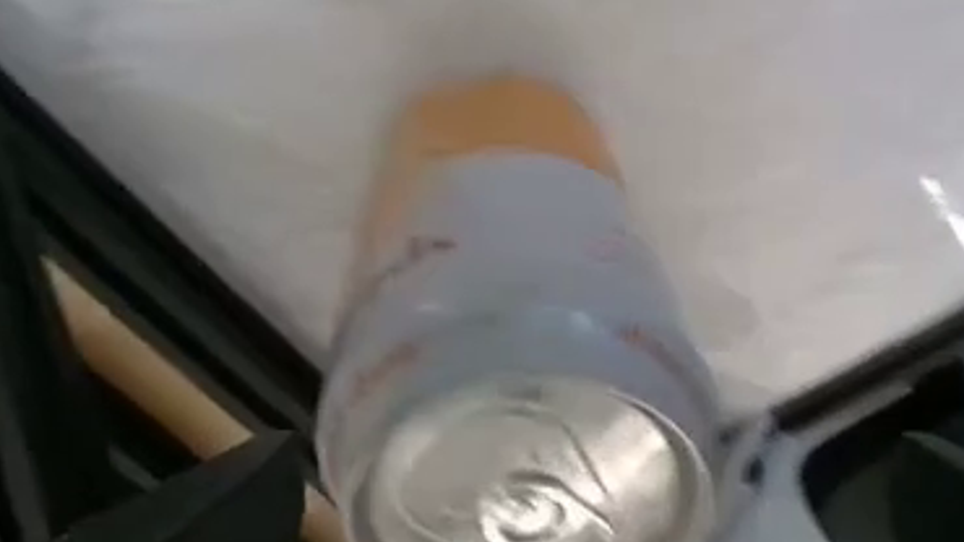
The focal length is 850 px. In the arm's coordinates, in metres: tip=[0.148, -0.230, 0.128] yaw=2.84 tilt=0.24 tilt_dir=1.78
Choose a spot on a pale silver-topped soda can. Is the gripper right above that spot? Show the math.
Pale silver-topped soda can: pixel (524, 433)
Where the gripper would land: (553, 414)
Error right in the image ~ -0.003 m
Error up in the image ~ -0.003 m
Image right, in the arm's axes = (cos(yaw), sin(yaw)) = (cos(2.84), sin(2.84)) = (-0.955, 0.297)
Image up, in the arm's axes = (-sin(yaw), cos(yaw)) = (-0.297, -0.955)
Move = error right * image right + error up * image up = -0.003 * (-0.955, 0.297) + (-0.003) * (-0.297, -0.955) = (0.004, 0.002) m
Target = tip + move = (0.148, -0.230) + (0.004, 0.002) = (0.152, -0.228) m
Length of the move = sqrt(0.004**2 + 0.002**2) = 0.004 m
Lined up (within 0.02 m)? 0.004 < 0.02, so yes
